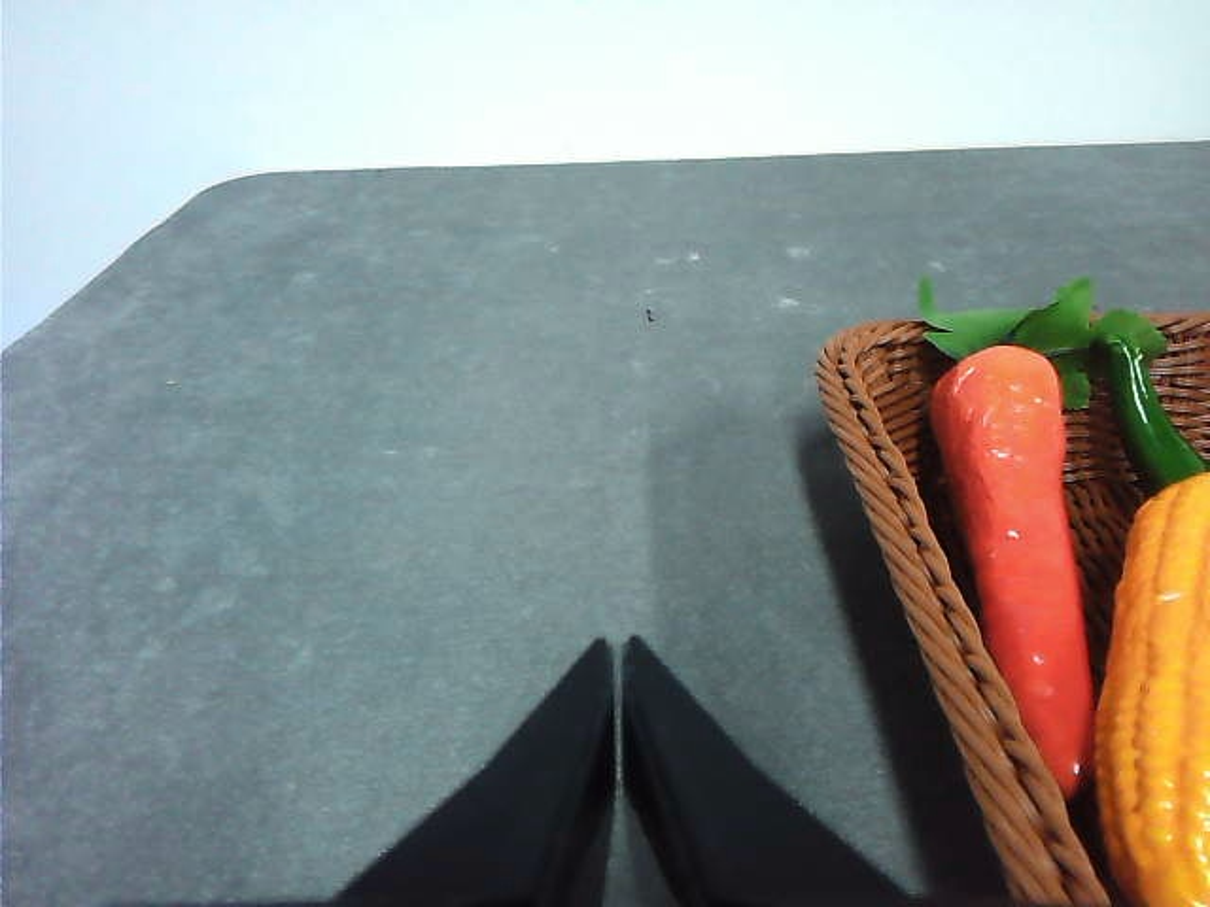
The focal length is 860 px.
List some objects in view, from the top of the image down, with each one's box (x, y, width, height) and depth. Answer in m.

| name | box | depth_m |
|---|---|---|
| green leaf | [917, 278, 113, 81] | 0.305 |
| green leaf | [1011, 278, 82, 77] | 0.304 |
| green leaf | [1093, 310, 74, 51] | 0.302 |
| brown wicker basket | [817, 312, 393, 593] | 0.309 |
| green chili pepper | [1097, 331, 109, 162] | 0.283 |
| red chili pepper | [930, 346, 165, 451] | 0.267 |
| green leaf | [1051, 351, 40, 59] | 0.309 |
| yellow corn cob | [1095, 472, 115, 435] | 0.185 |

